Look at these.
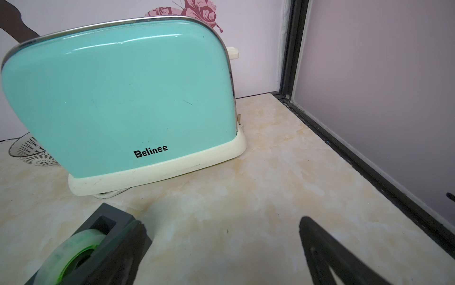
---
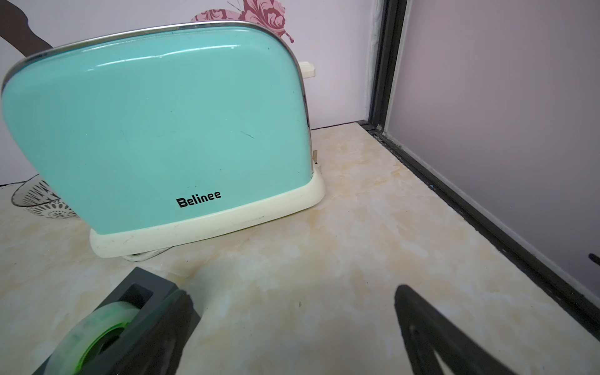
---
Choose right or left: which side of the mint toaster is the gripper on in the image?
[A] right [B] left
[A]

